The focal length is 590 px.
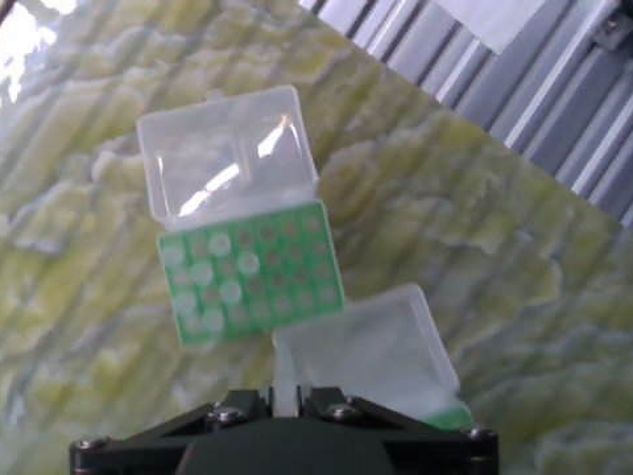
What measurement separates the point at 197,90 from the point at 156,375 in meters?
0.271

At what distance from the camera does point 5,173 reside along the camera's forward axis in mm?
540

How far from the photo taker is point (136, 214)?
551mm

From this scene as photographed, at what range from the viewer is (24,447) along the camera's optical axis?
1.831ft

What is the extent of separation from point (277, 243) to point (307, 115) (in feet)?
0.582

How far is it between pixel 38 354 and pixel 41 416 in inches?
2.33

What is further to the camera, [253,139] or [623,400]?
[623,400]

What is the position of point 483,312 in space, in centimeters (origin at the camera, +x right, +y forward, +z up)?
(16.0, 58.2, -7.2)

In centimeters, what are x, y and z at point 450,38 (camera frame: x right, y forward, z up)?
(12.6, 56.6, 18.7)

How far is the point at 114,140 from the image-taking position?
0.545 meters

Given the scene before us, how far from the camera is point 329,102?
0.558 meters

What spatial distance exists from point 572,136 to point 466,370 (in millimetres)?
247

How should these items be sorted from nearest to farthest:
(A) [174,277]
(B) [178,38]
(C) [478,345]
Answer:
(A) [174,277] → (B) [178,38] → (C) [478,345]

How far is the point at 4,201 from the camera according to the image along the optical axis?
1.775 feet

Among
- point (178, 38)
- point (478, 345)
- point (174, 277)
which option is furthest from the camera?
point (478, 345)

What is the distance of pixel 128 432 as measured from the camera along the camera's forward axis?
1.851 ft

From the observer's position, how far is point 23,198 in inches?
21.35

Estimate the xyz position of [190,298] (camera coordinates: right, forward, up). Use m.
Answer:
(-0.089, 0.418, -0.043)

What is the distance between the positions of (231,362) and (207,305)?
16.1 centimetres

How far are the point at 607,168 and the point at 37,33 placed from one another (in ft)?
1.801

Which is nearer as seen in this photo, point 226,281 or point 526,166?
point 226,281

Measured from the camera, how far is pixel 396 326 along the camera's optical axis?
1.878ft

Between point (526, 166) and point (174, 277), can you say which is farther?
point (526, 166)
